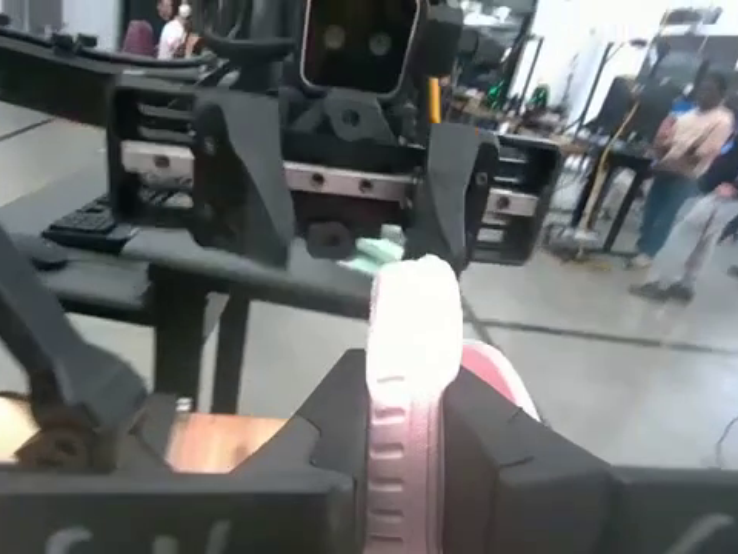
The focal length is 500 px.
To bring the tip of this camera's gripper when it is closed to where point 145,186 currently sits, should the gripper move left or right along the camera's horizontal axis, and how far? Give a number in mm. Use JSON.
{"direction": "left", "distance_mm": 95}

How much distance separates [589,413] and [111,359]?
2403 mm

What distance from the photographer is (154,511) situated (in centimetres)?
3.3

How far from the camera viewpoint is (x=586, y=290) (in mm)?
3822

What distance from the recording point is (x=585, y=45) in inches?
185.99

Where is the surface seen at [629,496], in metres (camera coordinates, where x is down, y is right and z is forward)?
(0.017, 0.020, 0.040)

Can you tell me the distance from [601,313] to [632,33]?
2.746 meters

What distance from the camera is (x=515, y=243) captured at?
22.9 centimetres

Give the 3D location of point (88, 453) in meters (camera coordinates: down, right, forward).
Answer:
(0.144, -0.229, 0.393)

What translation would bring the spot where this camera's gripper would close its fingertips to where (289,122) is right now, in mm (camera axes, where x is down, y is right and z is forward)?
(-82, -38, 93)

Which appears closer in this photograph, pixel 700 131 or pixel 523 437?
pixel 523 437

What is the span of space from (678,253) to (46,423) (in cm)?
481.6

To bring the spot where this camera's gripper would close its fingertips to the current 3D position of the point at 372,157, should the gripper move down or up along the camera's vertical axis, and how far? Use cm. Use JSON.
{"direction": "up", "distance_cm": 6.8}

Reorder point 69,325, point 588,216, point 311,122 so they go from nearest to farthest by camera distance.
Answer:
point 311,122
point 69,325
point 588,216

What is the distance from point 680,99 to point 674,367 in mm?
2352

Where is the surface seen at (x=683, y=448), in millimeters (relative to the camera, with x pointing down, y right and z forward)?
(767, 1403, 2263)

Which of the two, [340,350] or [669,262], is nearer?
[340,350]

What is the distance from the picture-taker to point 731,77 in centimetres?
411.8

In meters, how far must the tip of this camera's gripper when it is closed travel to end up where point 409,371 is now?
0.021

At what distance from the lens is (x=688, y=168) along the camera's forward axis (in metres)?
4.052

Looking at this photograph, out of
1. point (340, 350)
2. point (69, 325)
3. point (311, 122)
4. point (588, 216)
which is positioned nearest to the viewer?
point (311, 122)

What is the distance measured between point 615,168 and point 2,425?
479.2 cm

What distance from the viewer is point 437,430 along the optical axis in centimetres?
8.4

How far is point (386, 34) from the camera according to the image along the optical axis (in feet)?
0.673

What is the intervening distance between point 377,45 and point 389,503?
182 millimetres

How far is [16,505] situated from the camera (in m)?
0.033

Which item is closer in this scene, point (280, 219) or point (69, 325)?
point (280, 219)
